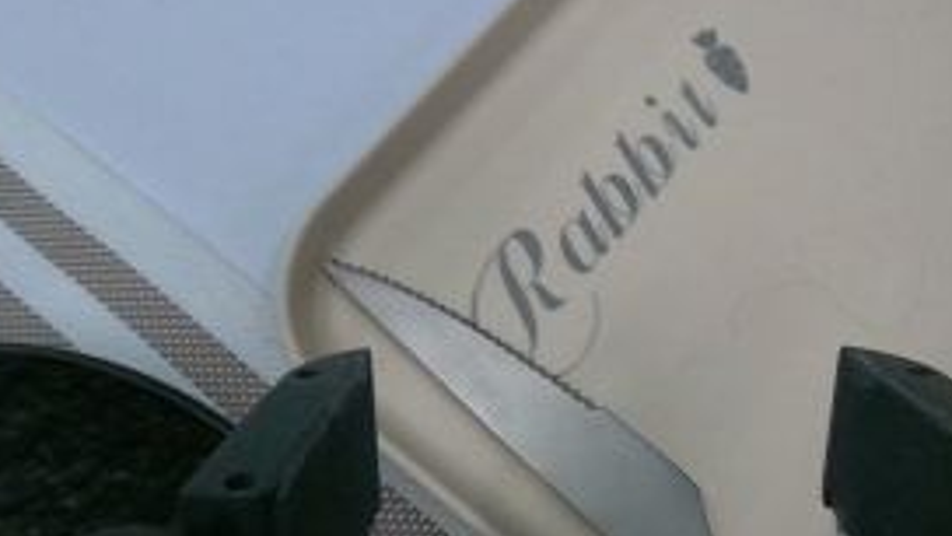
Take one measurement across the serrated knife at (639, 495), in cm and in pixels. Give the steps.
True size ≈ 2.0 cm
Edges: (606, 532), (670, 463)
Size in pixels = √((670 - 606)² + (532 - 463)²) = 94 px
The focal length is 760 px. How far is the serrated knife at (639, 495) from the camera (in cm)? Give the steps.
Depth = focal length × true size / size in pixels = 760 × 2.0 / 94 = 16.2 cm
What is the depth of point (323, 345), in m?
0.173
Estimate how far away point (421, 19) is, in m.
0.206
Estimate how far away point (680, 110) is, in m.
0.189
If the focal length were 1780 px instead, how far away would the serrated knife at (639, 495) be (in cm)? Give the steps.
Depth = focal length × true size / size in pixels = 1780 × 2.0 / 94 = 37.9 cm
